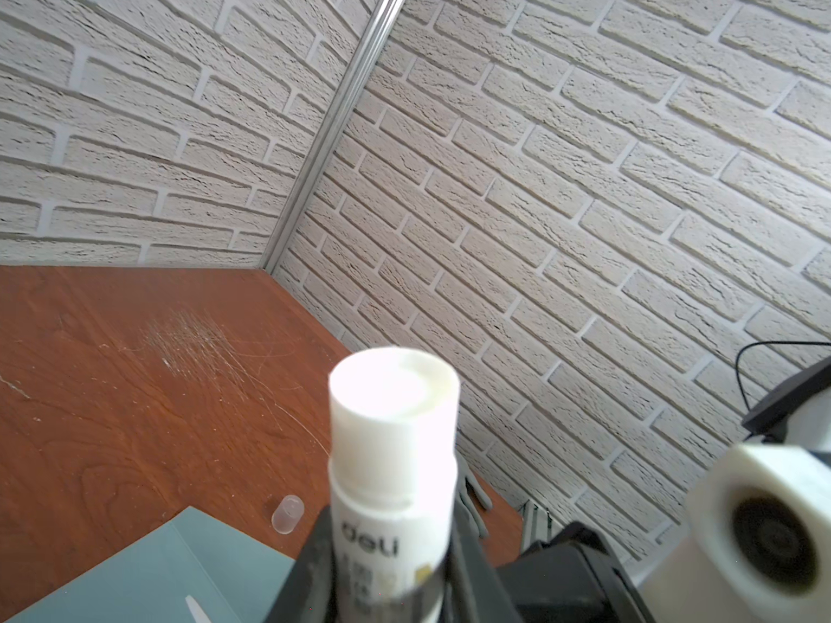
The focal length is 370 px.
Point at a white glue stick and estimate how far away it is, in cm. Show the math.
Location: (391, 386)
Endpoints: (330, 485), (454, 485)
Apparent size = 454 - 330 = 124 px
Physical size: about 2.3 cm
Distance from the camera = focal length * physical size / apparent size = 370 * 2.3 / 124 = 6.9 cm
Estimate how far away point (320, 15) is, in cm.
62.9
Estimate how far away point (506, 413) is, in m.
0.694
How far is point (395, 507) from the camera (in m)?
0.065
